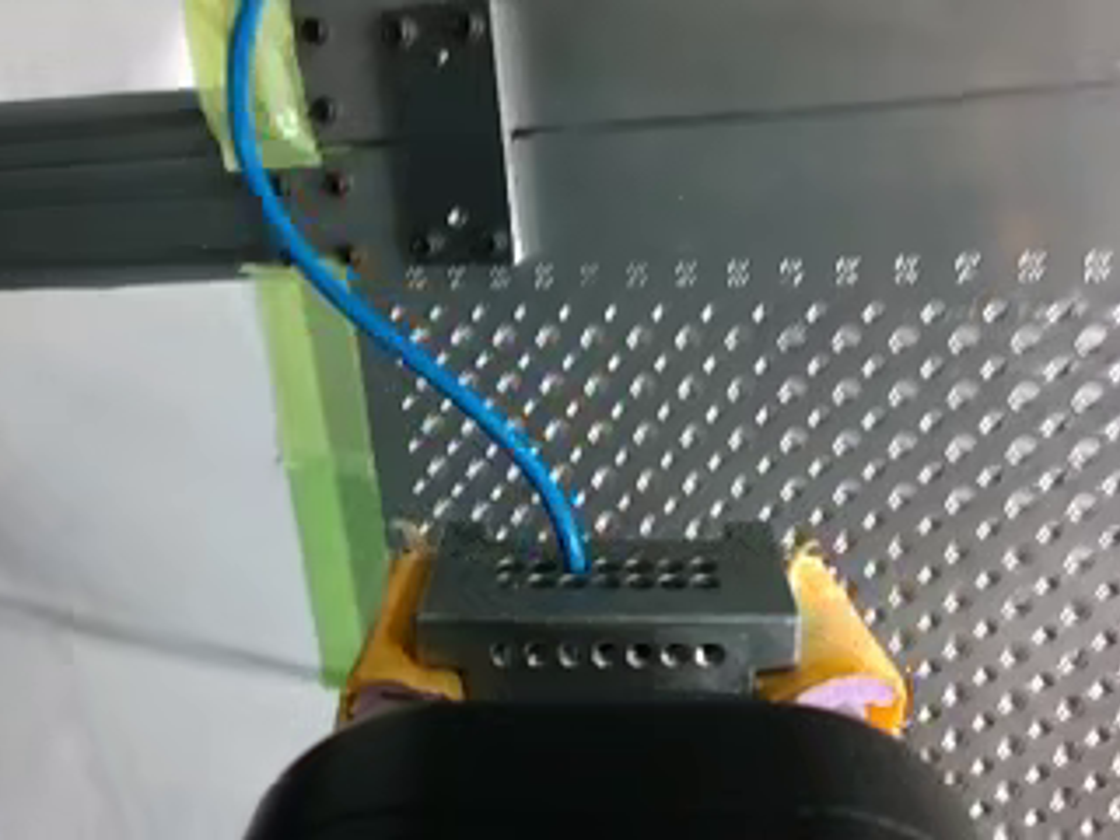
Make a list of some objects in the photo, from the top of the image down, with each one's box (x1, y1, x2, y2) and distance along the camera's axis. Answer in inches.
green tape: [186, 0, 322, 168], 17.5 in
black metal bracket: [378, 0, 514, 266], 16.5 in
green tape: [252, 270, 388, 686], 18.8 in
black metal bracket: [416, 525, 798, 700], 4.3 in

